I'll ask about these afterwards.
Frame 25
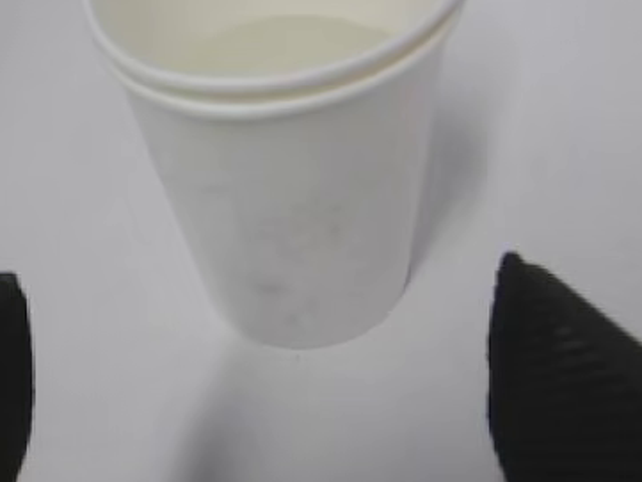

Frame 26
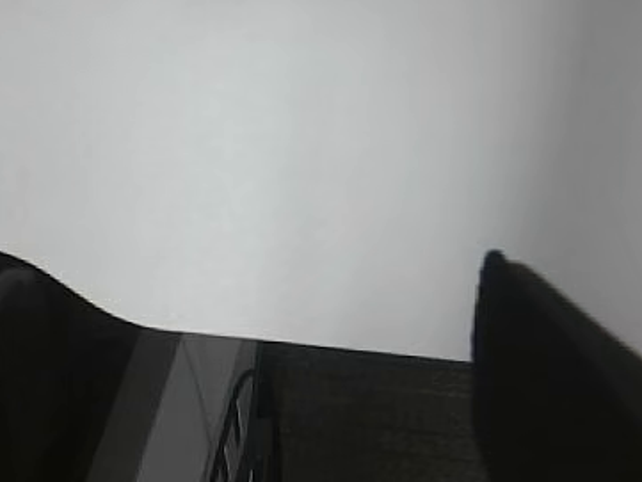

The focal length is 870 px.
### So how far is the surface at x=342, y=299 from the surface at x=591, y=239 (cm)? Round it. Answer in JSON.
{"value_cm": 8}

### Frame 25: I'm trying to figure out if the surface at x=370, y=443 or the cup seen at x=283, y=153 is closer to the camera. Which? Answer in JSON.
{"value": "cup seen at x=283, y=153"}

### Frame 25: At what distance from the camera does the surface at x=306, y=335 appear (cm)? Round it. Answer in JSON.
{"value_cm": 20}

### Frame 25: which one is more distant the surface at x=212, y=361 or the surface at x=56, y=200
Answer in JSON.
{"value": "surface at x=56, y=200"}

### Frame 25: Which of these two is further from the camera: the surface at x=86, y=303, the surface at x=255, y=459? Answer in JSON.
{"value": "surface at x=86, y=303"}

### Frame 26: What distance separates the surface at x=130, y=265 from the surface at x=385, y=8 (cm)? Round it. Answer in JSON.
{"value_cm": 12}

